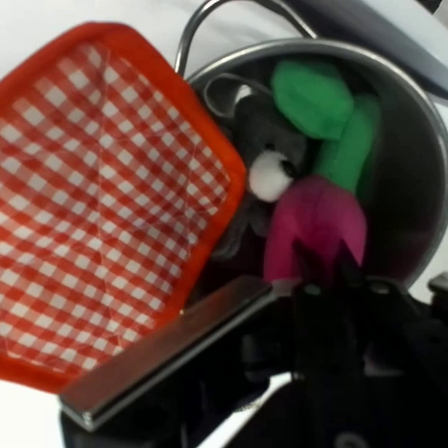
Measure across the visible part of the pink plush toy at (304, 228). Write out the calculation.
Actual span: about 3.5 cm
Endpoints: (270, 228), (366, 228)
Span in pixels = 366 - 270 = 96 px
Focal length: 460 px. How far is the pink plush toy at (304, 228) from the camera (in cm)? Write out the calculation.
Distance from the camera = focal length * actual span / span in pixels = 460 * 3.5 / 96 = 16.8 cm
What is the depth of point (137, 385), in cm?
8.9
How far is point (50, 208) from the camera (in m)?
0.133
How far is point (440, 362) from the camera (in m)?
0.090
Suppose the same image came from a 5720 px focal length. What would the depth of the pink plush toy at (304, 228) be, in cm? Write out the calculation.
Distance from the camera = focal length * actual span / span in pixels = 5720 * 3.5 / 96 = 208.5 cm
